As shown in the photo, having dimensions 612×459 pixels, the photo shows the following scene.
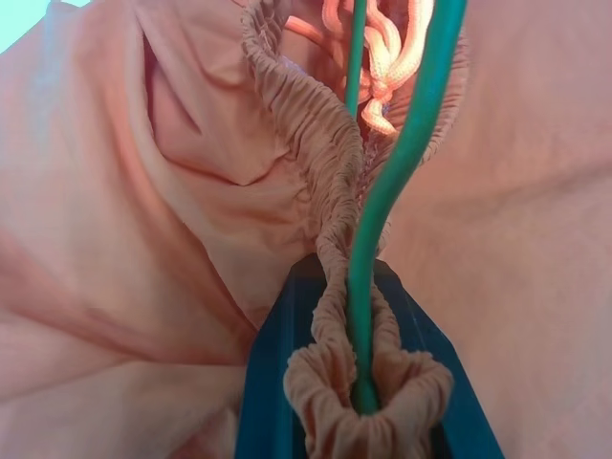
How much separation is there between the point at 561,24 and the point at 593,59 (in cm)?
2.0

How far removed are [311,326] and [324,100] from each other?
61 mm

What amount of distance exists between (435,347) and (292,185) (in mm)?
55

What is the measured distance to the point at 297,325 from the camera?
0.07m

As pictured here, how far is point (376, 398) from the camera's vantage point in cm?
6.1

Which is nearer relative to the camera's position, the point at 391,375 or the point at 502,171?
the point at 391,375

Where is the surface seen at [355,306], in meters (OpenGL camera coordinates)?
(0.008, -0.013, -0.066)

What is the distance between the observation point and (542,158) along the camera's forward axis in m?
0.13

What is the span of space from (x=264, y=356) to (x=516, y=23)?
163 millimetres

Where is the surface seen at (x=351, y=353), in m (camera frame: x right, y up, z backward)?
(0.007, -0.020, -0.060)

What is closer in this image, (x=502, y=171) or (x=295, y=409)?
(x=295, y=409)

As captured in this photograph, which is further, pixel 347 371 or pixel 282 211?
pixel 282 211

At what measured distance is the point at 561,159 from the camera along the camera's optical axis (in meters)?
0.13

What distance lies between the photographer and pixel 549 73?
0.470 ft

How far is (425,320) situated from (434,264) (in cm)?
4.3

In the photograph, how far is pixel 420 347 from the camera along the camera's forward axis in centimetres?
6.3

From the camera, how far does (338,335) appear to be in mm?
60

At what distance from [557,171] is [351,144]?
0.270 ft

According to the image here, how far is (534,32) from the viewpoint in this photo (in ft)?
0.49

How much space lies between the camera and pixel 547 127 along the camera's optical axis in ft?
0.44

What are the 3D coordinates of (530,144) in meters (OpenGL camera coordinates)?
(0.079, 0.031, -0.132)
